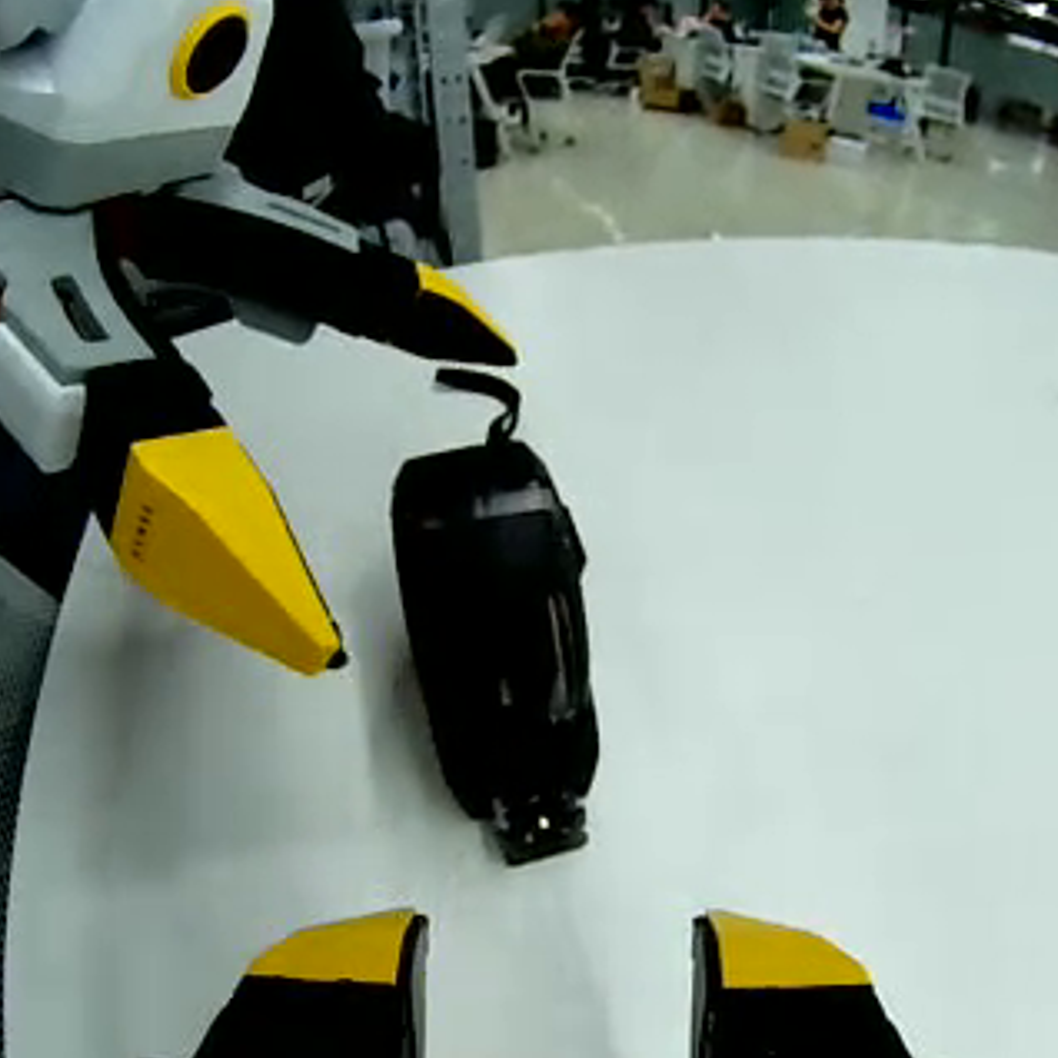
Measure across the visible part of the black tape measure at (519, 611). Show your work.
Physical size ≈ 4.5 cm
Edges: (406, 627), (585, 603)
Size in the image = √((585 − 406)² + (627 − 603)²) = 181 px
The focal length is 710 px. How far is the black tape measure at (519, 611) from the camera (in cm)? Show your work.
Depth = focal length × physical size ÷ size in the image = 710 × 4.5 ÷ 181 = 17.7 cm
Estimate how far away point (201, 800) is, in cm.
19.7
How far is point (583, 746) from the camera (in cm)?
18.3
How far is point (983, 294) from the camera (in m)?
0.424
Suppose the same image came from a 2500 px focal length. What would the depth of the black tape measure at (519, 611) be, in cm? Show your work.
Depth = focal length × physical size ÷ size in the image = 2500 × 4.5 ÷ 181 = 62.2 cm
